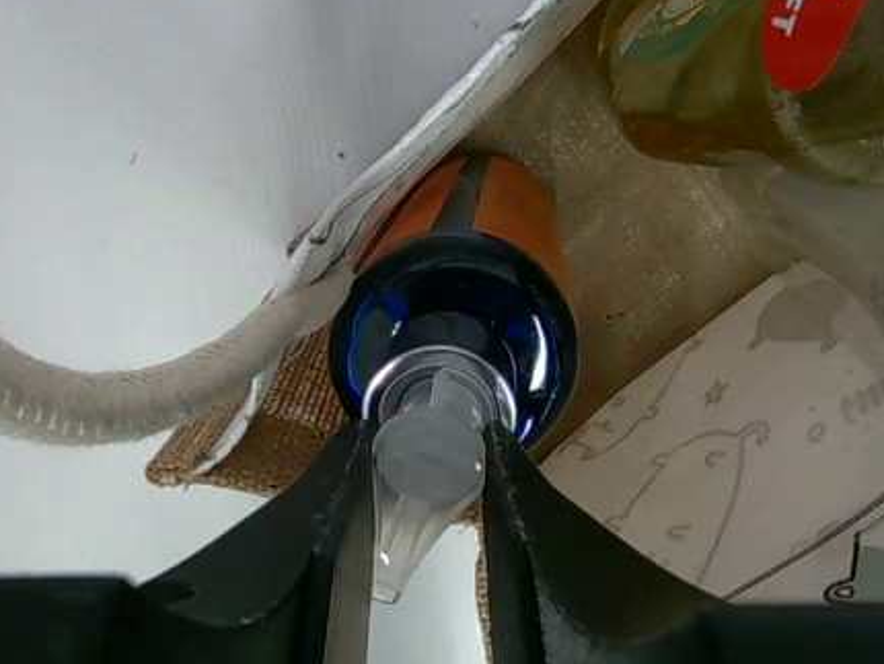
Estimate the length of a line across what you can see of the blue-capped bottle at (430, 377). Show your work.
Physical span ≈ 5.1 cm
Edge pixels: (340, 394), (576, 352)
Span in the image = √((576 - 340)² + (394 - 352)²) = 240 px
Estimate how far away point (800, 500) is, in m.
0.198
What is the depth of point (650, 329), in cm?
30.5
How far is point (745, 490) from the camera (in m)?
0.216
